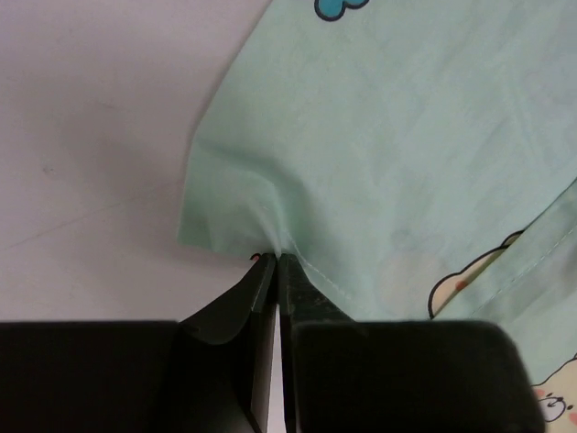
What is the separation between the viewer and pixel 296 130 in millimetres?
131

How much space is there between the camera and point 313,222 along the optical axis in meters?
0.144

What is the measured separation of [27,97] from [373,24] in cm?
12.5

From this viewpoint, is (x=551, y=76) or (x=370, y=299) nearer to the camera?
(x=551, y=76)

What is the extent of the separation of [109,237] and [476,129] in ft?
0.497

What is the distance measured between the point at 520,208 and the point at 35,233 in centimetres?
20.2

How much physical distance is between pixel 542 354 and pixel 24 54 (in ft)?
0.827

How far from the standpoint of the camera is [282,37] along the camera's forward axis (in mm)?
122

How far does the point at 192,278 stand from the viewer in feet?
0.495

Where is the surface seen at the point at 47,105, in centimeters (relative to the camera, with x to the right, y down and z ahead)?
(-8.7, -4.0, 13.0)

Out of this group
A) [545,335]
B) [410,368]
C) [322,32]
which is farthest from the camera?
[545,335]

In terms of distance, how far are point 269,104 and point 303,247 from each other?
0.192ft

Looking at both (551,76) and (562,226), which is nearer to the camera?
(551,76)

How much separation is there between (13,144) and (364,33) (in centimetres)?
13.4

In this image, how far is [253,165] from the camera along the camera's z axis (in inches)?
5.37

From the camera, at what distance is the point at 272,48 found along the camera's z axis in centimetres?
12.3

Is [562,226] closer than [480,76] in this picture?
No

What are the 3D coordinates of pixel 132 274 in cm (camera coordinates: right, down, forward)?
(-6.6, 2.5, 15.1)

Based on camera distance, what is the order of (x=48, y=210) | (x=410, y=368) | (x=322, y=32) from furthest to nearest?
(x=48, y=210), (x=322, y=32), (x=410, y=368)

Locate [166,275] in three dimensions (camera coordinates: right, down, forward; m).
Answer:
(-0.052, 0.025, 0.151)

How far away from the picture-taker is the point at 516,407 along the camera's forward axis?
0.029 meters

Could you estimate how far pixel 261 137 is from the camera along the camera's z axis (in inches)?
5.16

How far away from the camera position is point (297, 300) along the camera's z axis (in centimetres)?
9.2
